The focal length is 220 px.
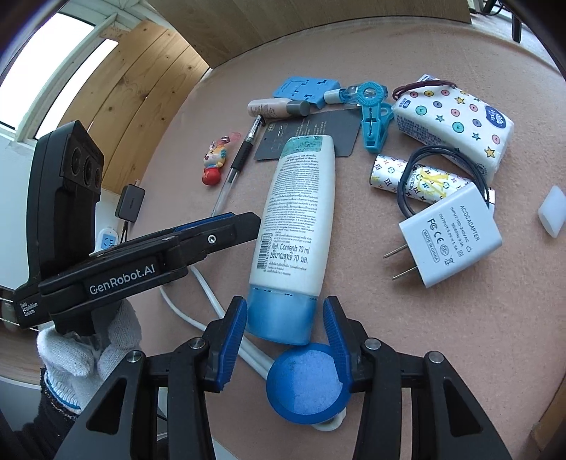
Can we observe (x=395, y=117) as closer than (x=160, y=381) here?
No

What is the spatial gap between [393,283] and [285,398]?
8.8 cm

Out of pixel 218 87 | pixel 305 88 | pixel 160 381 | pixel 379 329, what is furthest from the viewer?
pixel 218 87

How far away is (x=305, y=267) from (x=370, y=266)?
39 millimetres

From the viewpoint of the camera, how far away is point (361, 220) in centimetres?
13.0

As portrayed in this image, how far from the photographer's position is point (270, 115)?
18.9cm

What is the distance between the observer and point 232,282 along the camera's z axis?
17.5 centimetres

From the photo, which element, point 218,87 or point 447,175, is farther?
point 218,87

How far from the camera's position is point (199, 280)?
19.0 centimetres

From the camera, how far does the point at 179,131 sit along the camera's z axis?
335 millimetres

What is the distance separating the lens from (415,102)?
0.314 feet

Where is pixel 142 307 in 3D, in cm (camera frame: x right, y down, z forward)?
(-20.8, 9.0, 26.4)

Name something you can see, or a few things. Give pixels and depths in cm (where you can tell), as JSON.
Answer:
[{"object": "white lotion tube", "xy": [297, 212], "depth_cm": 12.6}, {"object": "white adapter", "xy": [449, 241], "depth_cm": 7.9}, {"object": "tissue pack", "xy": [456, 117]}]

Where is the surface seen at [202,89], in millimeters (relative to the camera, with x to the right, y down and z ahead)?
(-174, -336, 356)

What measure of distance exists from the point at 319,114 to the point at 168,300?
0.24m

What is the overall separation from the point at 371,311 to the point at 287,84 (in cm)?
23.6

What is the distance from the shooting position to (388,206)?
0.12 metres

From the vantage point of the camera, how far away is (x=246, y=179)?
196mm
